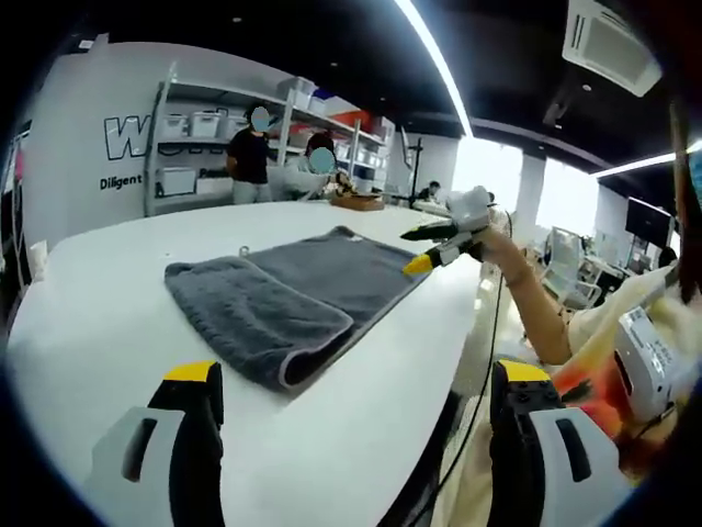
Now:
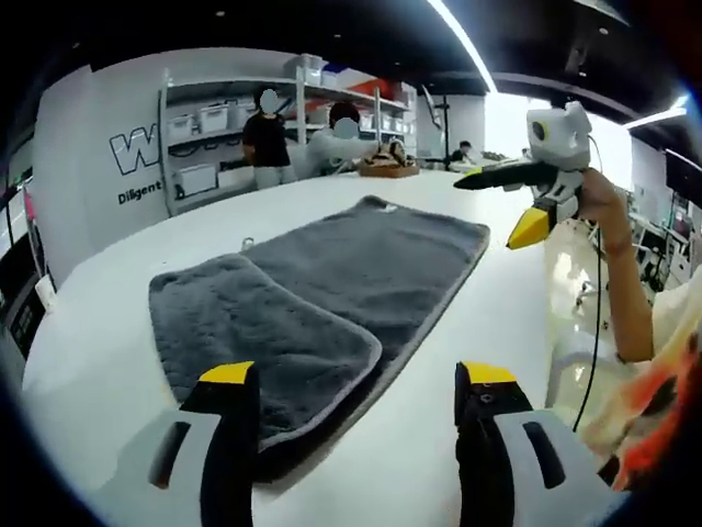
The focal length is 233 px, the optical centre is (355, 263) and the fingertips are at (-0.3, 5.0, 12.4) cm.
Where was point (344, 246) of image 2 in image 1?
[322, 263]
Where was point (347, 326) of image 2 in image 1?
[329, 308]
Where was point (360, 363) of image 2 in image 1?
[339, 326]
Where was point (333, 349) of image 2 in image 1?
[322, 319]
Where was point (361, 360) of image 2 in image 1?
[340, 324]
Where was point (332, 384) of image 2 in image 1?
[323, 334]
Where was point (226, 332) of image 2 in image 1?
[247, 306]
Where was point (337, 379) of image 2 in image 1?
[325, 332]
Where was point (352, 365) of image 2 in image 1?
[335, 326]
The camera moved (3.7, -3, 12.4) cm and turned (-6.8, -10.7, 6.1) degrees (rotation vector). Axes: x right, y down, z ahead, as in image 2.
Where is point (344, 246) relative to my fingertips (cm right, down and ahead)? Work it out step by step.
Match in image 1: (322, 263)
Lens distortion: small
Corrected for the turn = (322, 263) rotated by (6.8, 10.7, -6.1) degrees = (364, 237)
Shift in x = 364 − 344 = 20 px
Pixels from centre = 364 − 355 = 9 px
Depth = (focal length × move right − pixels from centre × move ahead) ÷ shift = (233 × 3.7 − 9 × 12.4) ÷ 20 = (862.1 − 111.6) ÷ 20 = 750.5 ÷ 20 = 37.5 cm
Right of the camera = (x − centre x) × depth ÷ focal length = (344 − 355) × 37.5 ÷ 233 = -1.8 cm
Down from the camera = (y − centre y) × depth ÷ focal length = (246 − 263) × 37.5 ÷ 233 = -2.7 cm
Offset = (right, down, depth) − fingertips = (-1.8, -2.7, 37.5) − (-0.3, 5.0, 12.4) = (-1.5, -7.7, 25.1) cm
If I closed now, would that point be between the fingertips? no
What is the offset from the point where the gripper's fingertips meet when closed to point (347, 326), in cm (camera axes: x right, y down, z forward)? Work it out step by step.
Match in image 1: (329, 308)
Lens distortion: small
Corrected for the turn = (329, 308) rotated by (6.8, 10.7, -6.1) degrees = (376, 280)
Shift in y = 280 − 326 = -46 px
Pixels from centre = 280 − 263 = 17 px
Depth = (focal length × move down − pixels from centre × move ahead) ÷ shift = (233 × (-3) − 17 × 12.4) ÷ (-46) = (-699 − 210.8) ÷ (-46) = -909.8 ÷ (-46) = 19.8 cm
Right of the camera = (x − centre x) × depth ÷ focal length = (347 − 355) × 19.8 ÷ 233 = -0.7 cm
Down from the camera = (y − centre y) × depth ÷ focal length = (326 − 263) × 19.8 ÷ 233 = 5.4 cm
Offset = (right, down, depth) − fingertips = (-0.7, 5.4, 19.8) − (-0.3, 5.0, 12.4) = (-0.4, 0.4, 7.4) cm
If I closed now, would that point be between the fingertips? no
